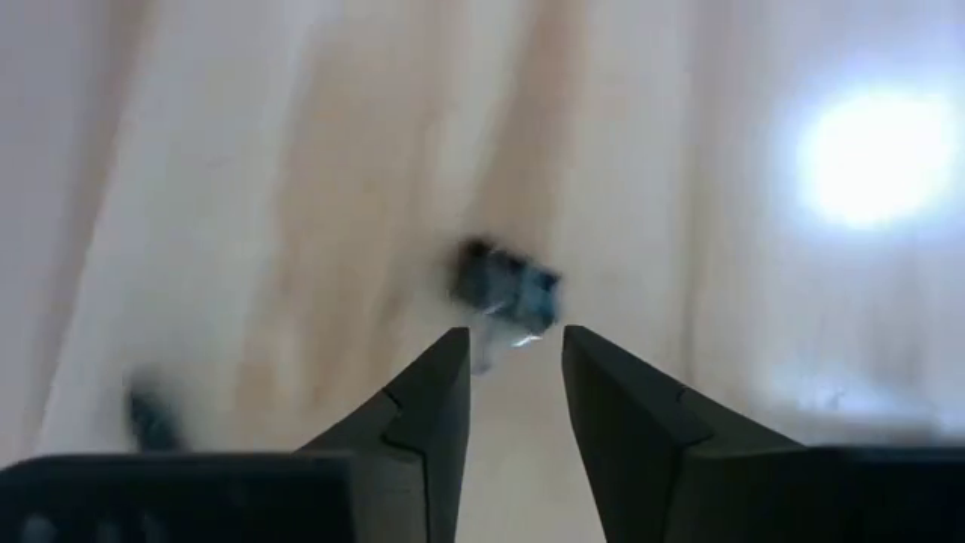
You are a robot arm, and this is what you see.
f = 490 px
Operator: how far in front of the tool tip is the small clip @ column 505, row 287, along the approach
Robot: Around 4.6 centimetres to go.
